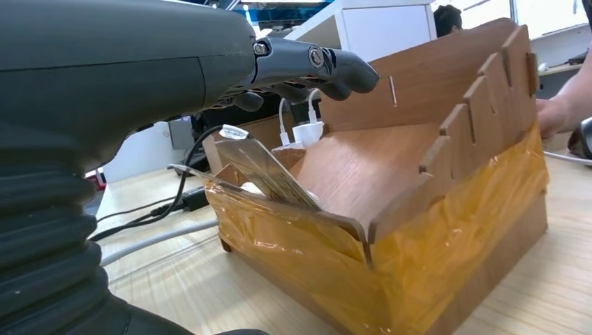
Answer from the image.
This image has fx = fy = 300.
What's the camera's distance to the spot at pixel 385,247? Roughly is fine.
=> 4 in.
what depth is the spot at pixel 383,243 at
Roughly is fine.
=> 4 in.
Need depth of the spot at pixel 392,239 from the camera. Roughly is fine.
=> 4 in.
